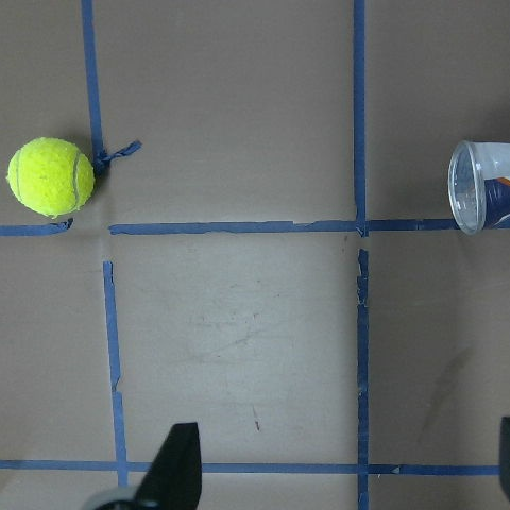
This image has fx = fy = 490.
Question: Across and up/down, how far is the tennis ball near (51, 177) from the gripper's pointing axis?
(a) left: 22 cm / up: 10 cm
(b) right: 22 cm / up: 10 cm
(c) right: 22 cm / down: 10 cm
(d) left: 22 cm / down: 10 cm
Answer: a

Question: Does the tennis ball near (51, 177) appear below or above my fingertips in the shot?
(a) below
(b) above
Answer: b

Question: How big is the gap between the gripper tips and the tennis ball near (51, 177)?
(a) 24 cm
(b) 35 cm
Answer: b

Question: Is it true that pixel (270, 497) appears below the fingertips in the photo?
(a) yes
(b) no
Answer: a

